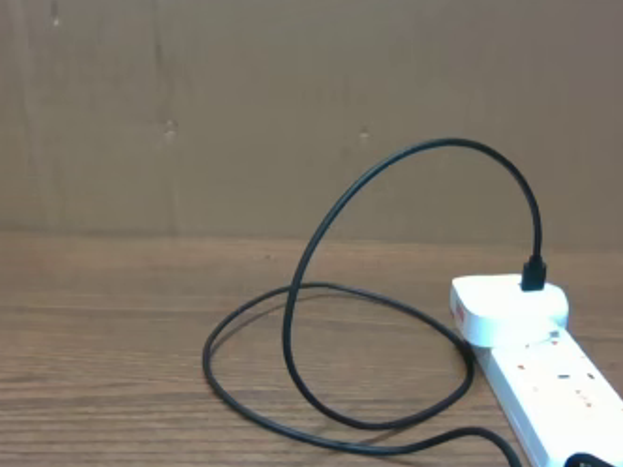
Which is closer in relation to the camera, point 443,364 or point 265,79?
point 443,364

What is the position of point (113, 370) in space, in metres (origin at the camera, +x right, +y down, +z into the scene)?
(-0.142, 0.098, 0.421)

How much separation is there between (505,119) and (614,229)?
160 millimetres

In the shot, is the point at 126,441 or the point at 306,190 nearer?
the point at 126,441

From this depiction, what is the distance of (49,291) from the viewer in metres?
0.524

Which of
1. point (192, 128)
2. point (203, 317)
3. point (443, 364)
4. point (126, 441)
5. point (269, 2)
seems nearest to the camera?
point (126, 441)

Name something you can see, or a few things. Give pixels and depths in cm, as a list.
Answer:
- brown cardboard wall (229,77): 57.7 cm
- plug (535,276): 41.6 cm

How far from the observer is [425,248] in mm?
619

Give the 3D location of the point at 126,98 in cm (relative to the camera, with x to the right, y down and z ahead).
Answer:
(-18.1, -13.2, 58.8)

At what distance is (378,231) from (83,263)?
0.971ft

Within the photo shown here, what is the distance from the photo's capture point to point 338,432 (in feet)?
1.211

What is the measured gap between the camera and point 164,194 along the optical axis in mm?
626

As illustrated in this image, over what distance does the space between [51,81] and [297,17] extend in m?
0.248

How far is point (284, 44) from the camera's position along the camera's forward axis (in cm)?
56.3

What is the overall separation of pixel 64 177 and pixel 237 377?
33.3 centimetres

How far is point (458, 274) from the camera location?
0.568 meters

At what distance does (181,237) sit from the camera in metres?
0.638

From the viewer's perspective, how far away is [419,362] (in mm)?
439
